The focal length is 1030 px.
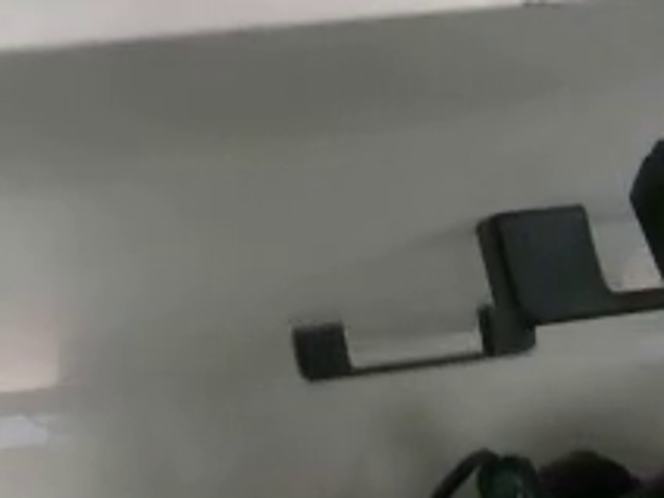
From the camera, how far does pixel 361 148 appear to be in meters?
0.17

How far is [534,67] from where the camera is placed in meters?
0.15

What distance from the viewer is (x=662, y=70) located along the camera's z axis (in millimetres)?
156

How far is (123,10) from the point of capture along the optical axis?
0.12 metres

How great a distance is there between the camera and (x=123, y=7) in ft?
0.40

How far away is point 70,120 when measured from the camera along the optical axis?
0.452 ft

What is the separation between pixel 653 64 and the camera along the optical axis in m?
0.15

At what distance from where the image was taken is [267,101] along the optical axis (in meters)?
0.14

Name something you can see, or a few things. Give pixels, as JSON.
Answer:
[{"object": "black handle", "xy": [543, 264]}]
